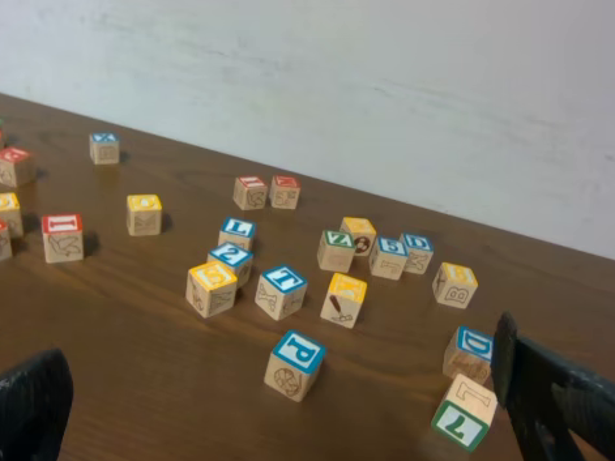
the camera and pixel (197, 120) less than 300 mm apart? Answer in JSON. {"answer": false}
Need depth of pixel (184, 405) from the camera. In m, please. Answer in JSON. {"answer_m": 0.270}
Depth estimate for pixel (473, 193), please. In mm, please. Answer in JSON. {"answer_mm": 609}
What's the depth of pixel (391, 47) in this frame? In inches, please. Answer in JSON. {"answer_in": 21.1}
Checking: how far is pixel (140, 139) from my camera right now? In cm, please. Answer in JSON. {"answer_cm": 60.9}
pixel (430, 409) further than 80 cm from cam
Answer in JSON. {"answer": false}
